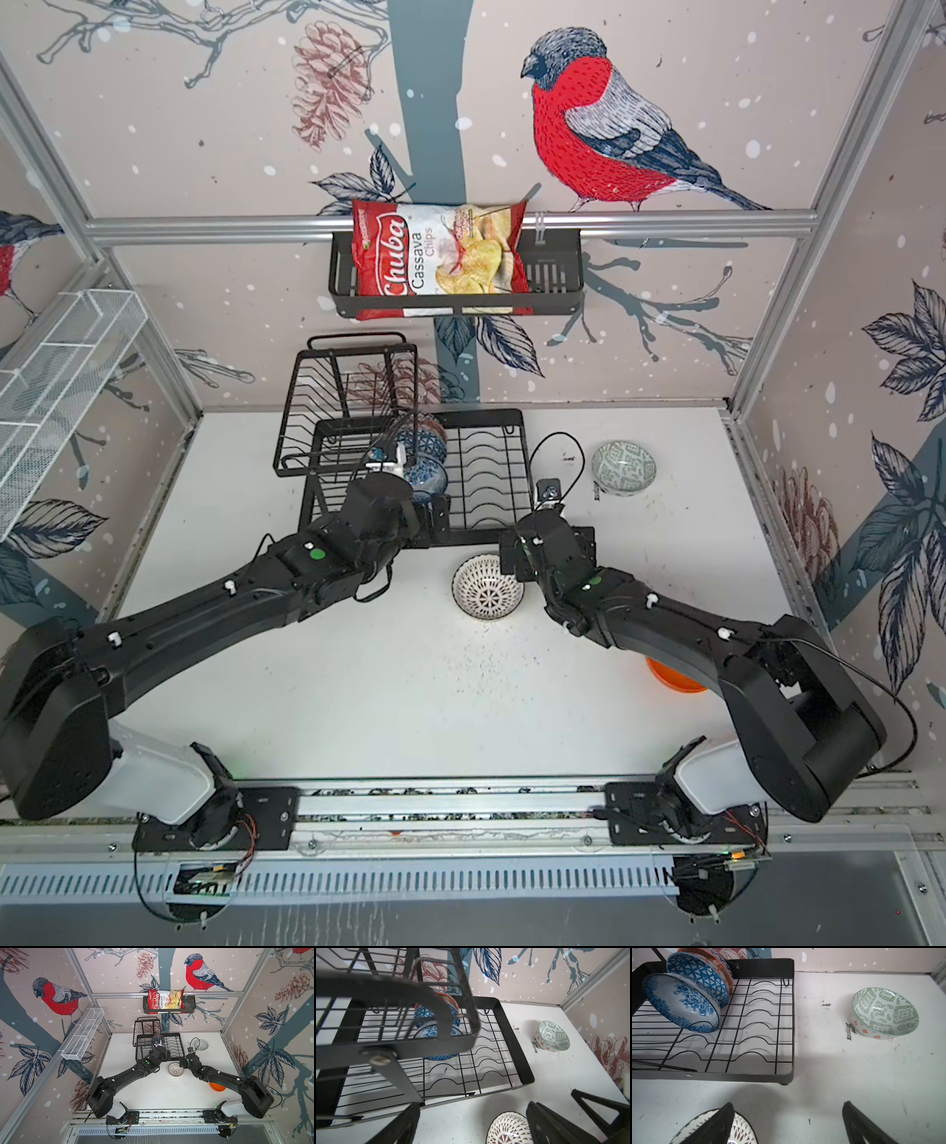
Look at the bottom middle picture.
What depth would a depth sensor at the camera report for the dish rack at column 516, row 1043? 0.316 m
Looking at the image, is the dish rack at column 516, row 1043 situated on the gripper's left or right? right
